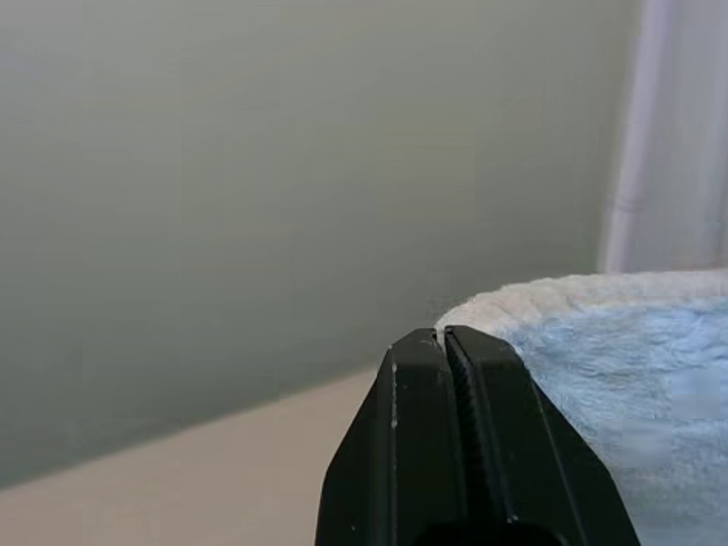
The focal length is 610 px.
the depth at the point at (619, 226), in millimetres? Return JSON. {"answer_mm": 864}
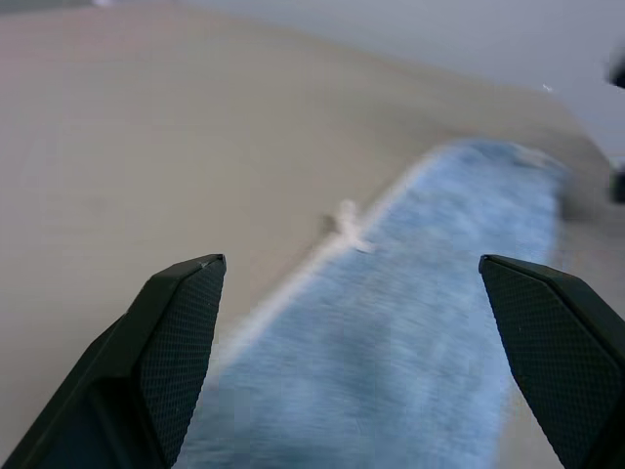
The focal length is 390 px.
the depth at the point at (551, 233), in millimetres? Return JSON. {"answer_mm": 263}
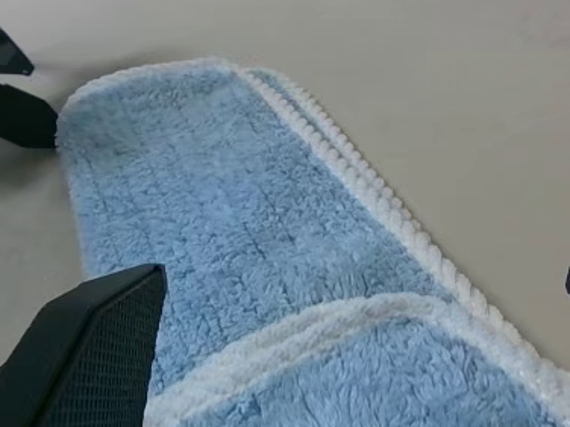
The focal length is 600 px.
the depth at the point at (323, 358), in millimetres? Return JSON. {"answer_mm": 154}
